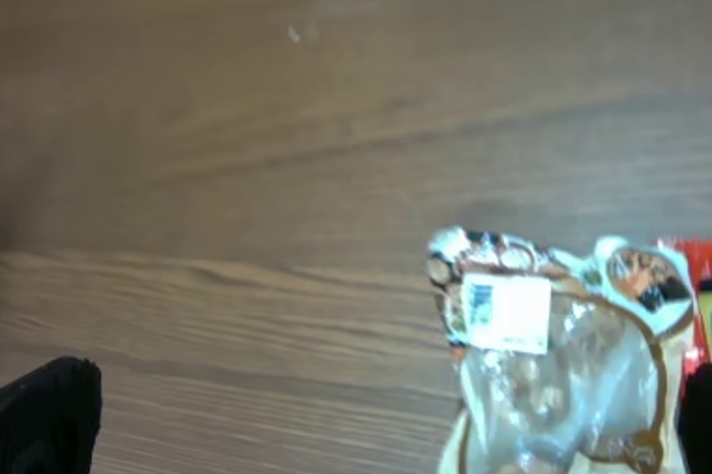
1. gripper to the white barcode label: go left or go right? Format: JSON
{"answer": "right"}
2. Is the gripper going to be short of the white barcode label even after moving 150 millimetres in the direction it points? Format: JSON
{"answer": true}
